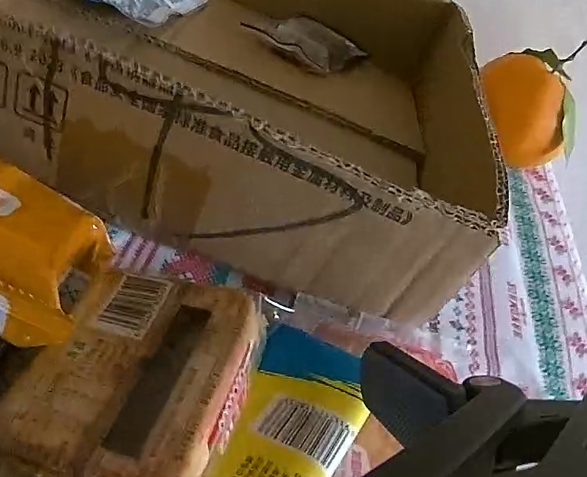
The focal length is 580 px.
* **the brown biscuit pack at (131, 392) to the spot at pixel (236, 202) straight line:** 7.7 cm
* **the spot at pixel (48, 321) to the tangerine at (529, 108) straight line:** 34.6 cm
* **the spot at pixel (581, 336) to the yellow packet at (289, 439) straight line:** 22.4 cm
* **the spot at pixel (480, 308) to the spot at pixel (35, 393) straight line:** 21.8 cm
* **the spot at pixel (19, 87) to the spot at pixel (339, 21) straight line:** 26.6 cm
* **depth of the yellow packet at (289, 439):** 15.7 cm
